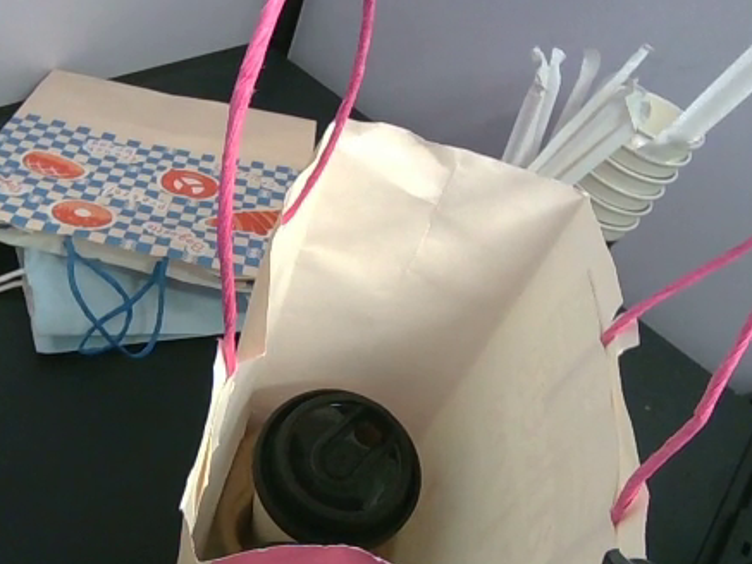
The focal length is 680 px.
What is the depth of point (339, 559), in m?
0.154
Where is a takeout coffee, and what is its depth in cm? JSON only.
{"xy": [336, 466], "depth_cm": 34.1}
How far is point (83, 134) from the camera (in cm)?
61.7
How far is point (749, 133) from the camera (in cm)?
62.0
